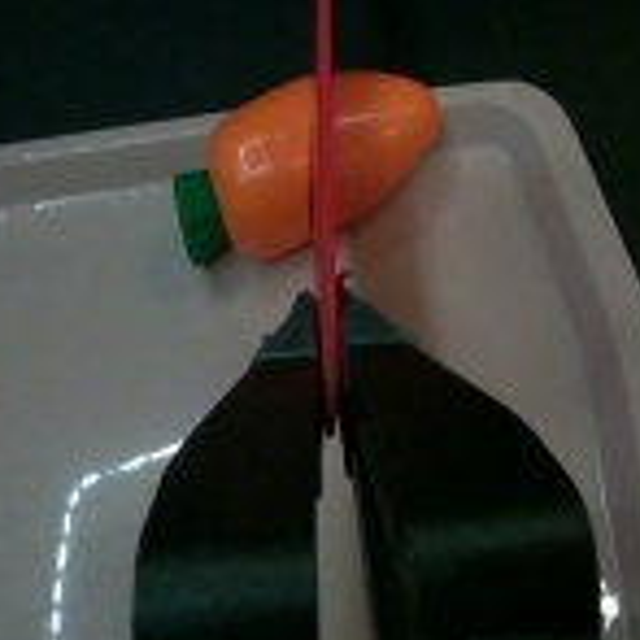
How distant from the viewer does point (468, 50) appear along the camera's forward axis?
0.252 metres

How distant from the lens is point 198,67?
25.7 centimetres

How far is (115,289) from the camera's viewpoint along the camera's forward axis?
21.2 cm

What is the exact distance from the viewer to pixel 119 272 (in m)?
0.214

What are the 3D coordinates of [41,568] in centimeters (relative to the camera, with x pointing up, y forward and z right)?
(-4.9, 18.3, -7.4)

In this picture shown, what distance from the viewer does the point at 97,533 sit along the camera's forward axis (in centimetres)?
18.5

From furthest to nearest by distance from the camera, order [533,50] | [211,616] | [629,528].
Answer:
[533,50] > [629,528] > [211,616]

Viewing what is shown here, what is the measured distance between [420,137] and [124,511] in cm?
11.9

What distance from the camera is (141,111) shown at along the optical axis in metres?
0.249

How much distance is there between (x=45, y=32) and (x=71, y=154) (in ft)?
0.241

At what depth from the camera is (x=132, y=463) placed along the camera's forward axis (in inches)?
7.55

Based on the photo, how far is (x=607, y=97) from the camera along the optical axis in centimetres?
23.9

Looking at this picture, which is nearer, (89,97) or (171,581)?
(171,581)

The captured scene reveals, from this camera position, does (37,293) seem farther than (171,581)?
Yes

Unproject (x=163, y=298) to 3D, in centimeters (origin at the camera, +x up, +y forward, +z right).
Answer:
(0.5, 21.0, -4.8)

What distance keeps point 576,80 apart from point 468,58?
0.039 metres

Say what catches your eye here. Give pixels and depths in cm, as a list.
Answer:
- pale pink board (15, 337): 20.7 cm
- carrot (267, 171): 19.4 cm

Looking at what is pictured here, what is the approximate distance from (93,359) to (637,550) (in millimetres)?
153
